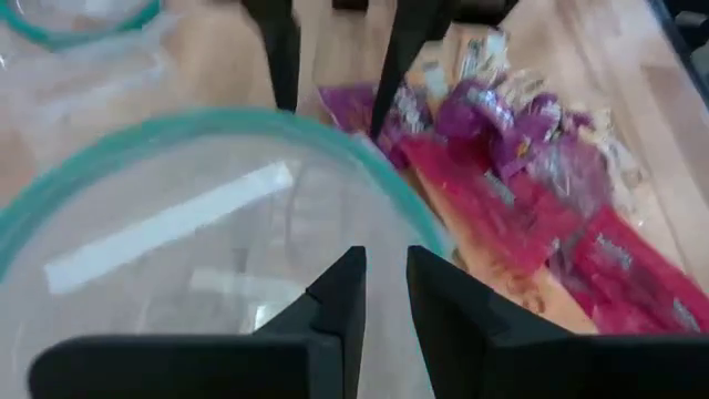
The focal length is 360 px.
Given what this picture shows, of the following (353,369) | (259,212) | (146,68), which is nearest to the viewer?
(353,369)

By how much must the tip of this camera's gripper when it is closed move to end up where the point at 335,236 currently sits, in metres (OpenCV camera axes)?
(-0.021, -0.003, 0.062)

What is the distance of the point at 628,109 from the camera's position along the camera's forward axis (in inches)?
12.71

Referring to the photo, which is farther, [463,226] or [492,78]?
[492,78]

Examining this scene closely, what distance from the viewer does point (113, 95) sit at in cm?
23.5

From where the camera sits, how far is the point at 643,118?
1.050ft

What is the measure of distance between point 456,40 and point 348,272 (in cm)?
29.2

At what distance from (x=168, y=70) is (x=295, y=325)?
0.843ft

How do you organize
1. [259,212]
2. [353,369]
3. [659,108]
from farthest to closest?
1. [659,108]
2. [259,212]
3. [353,369]

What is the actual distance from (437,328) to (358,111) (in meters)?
0.206

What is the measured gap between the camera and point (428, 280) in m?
0.083

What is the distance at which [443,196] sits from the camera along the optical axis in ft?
0.707

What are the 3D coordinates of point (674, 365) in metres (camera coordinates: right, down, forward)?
(0.032, 0.016, 0.035)

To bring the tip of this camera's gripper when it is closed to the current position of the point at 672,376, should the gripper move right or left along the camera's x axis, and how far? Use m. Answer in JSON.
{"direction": "right", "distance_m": 0.022}

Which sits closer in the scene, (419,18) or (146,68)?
(419,18)

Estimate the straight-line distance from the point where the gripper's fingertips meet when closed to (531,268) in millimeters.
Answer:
126

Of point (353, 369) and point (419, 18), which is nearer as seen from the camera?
point (353, 369)

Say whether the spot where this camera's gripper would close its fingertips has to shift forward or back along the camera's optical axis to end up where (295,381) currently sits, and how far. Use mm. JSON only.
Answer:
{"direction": "back", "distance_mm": 74}

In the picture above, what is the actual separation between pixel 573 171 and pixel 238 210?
22.2cm

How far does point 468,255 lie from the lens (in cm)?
19.9

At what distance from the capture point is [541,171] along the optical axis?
0.235 meters

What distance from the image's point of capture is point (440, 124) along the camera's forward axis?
23.7 centimetres

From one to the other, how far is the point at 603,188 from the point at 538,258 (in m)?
0.094

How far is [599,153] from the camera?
269mm

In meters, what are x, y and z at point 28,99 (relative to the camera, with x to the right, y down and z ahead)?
(-0.206, -0.065, 0.222)

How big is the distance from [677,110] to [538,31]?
0.483ft

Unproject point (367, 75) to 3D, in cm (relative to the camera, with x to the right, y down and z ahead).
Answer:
(0.8, -10.0, 28.4)
